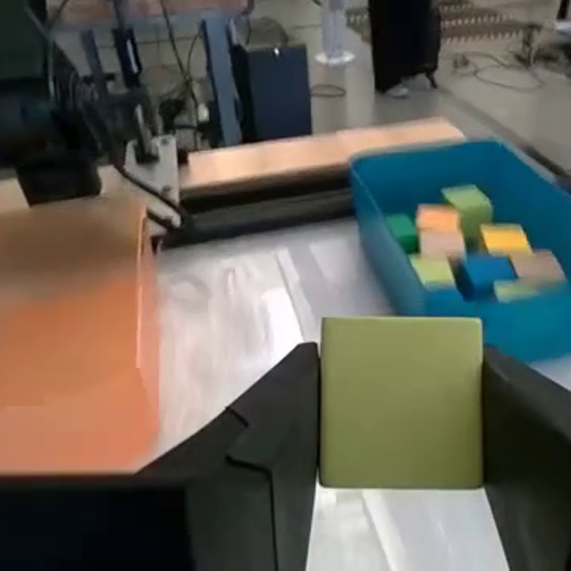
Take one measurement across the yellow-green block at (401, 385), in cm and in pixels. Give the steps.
Real size ≈ 3.0 cm
Edge pixels: (401, 318), (401, 487)
Size in the image = 487 - 318 = 169 px
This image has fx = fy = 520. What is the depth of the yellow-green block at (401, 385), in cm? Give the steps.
Depth = focal length · real size / size in the image = 520 · 3.0 / 169 = 9.2 cm
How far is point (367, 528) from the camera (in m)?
0.24
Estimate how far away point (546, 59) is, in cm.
347.9
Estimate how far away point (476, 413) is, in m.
0.09
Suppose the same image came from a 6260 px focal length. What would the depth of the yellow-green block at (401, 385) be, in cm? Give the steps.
Depth = focal length · real size / size in the image = 6260 · 3.0 / 169 = 111.1 cm
